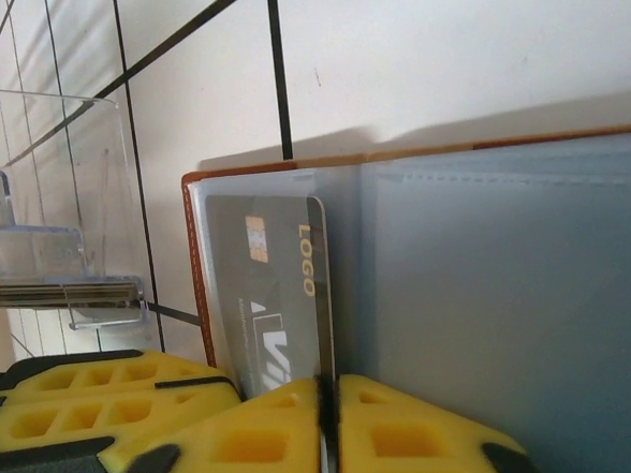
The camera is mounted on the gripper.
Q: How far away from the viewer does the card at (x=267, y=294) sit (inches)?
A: 4.3
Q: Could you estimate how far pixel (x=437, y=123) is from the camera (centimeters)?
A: 7.8
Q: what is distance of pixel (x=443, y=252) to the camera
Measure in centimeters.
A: 7.3
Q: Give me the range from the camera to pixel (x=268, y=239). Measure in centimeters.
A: 10.5
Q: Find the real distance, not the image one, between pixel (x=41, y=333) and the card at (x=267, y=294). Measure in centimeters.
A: 39.3
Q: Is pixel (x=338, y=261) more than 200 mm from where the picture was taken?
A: Nope.
